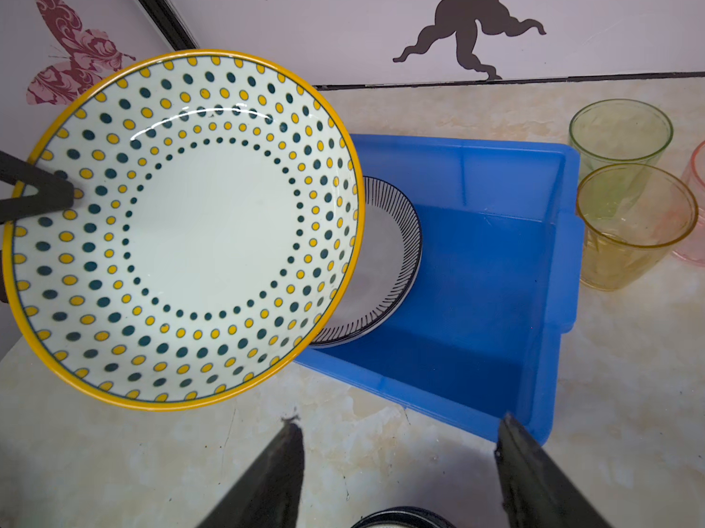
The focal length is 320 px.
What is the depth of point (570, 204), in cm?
25.9
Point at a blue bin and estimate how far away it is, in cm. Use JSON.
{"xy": [460, 356], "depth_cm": 30.8}
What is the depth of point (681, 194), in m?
0.255
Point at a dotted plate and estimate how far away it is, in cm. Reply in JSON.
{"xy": [173, 287], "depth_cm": 20.4}
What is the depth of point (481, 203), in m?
0.375
